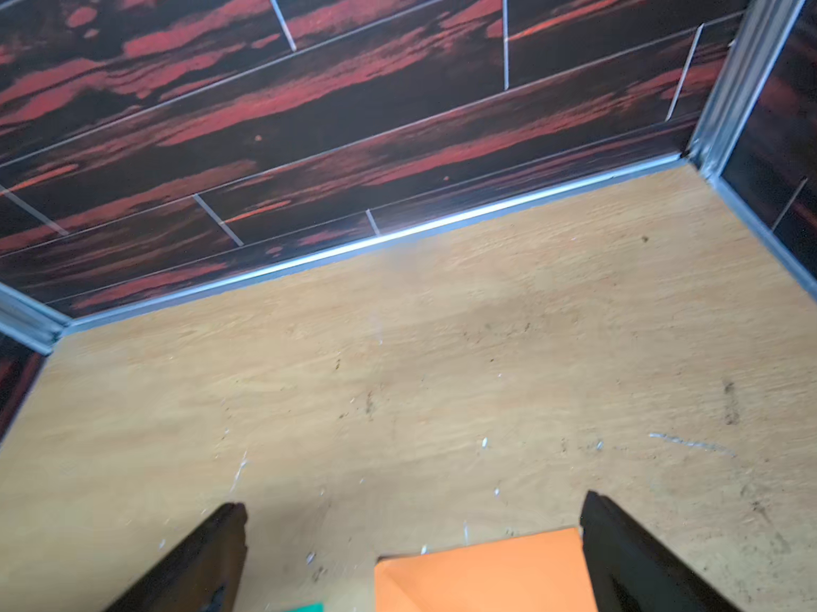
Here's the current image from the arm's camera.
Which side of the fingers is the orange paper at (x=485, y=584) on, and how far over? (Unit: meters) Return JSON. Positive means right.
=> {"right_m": 0.069}
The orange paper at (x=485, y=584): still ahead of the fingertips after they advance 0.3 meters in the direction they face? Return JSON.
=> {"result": false}
